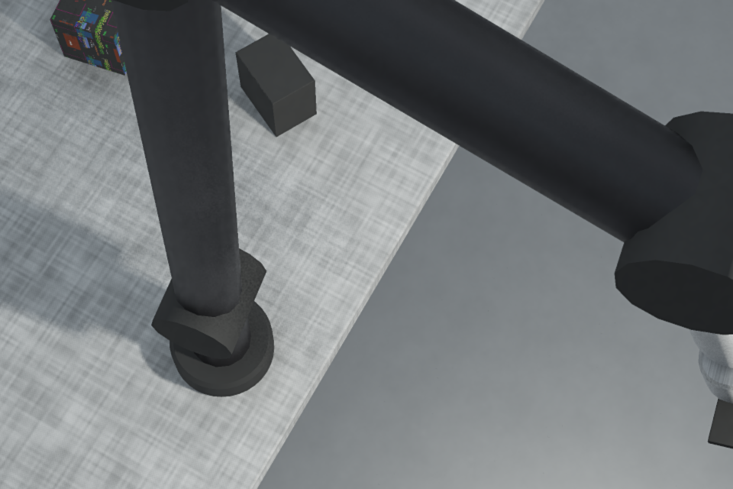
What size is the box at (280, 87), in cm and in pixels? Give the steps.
Real size ≈ 9.9 cm
Edge pixels: (250, 44), (304, 120)
Size in pixels = √((304 - 250)² + (120 - 44)²) = 93 px
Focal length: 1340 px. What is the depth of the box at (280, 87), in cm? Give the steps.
Distance = focal length × real size / size in pixels = 1340 × 9.9 / 93 = 142.6 cm
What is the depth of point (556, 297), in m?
2.08
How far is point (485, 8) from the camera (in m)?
1.47
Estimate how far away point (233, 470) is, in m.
1.27
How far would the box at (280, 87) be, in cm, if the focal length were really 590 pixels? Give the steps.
Distance = focal length × real size / size in pixels = 590 × 9.9 / 93 = 62.8 cm
